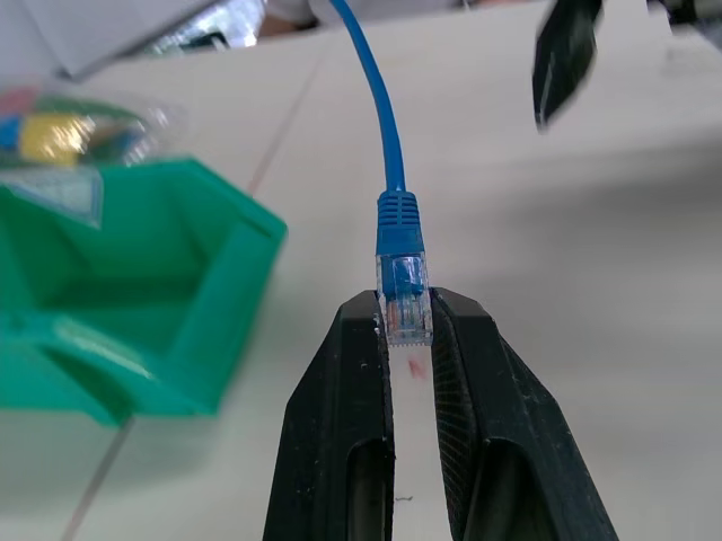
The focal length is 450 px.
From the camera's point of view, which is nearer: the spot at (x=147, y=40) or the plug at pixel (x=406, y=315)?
plug at pixel (x=406, y=315)
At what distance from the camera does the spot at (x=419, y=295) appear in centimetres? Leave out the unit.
9.2
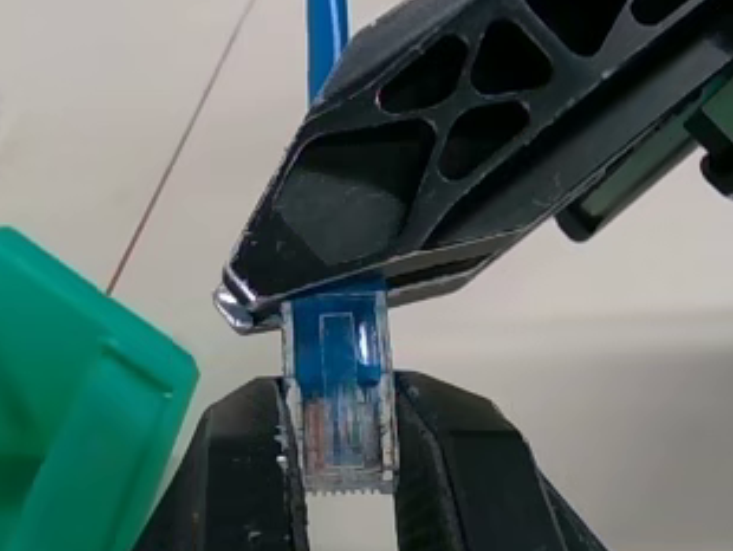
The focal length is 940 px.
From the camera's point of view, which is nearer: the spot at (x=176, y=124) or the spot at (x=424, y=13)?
spot at (x=424, y=13)
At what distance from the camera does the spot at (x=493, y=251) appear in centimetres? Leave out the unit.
10.0
